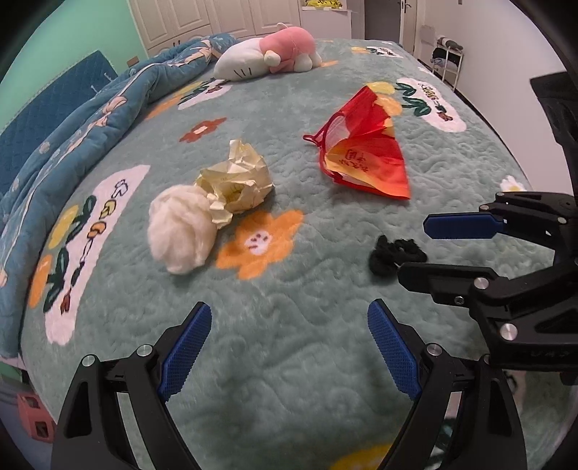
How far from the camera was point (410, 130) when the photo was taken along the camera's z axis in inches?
9.54

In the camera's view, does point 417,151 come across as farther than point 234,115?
No

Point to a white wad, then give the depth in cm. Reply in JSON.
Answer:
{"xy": [179, 231], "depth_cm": 16.6}

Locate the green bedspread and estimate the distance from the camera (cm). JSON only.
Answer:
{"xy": [289, 361], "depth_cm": 14.2}

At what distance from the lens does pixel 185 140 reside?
1.039 feet

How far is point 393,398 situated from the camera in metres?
0.114

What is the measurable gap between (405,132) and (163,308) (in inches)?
13.72

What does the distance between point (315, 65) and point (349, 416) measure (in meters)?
0.642

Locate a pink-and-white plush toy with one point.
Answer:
(271,54)

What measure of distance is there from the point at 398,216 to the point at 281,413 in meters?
0.188

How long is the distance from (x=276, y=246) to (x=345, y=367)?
0.112 m

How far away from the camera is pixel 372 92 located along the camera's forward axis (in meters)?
0.158

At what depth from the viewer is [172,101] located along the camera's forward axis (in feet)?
1.583

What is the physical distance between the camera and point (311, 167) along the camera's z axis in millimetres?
228

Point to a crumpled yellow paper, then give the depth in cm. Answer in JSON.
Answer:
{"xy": [238, 180], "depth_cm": 17.1}

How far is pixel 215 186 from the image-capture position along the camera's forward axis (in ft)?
0.564

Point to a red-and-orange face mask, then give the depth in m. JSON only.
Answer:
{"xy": [365, 159], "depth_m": 0.184}

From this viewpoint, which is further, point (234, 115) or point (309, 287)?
point (234, 115)

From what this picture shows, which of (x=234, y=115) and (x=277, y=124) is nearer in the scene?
(x=277, y=124)

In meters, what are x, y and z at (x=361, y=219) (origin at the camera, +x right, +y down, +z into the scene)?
(0.065, -0.025, 0.187)

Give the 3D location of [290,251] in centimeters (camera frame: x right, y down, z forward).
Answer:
(0.3, 0.2, 18.6)

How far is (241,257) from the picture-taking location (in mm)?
191
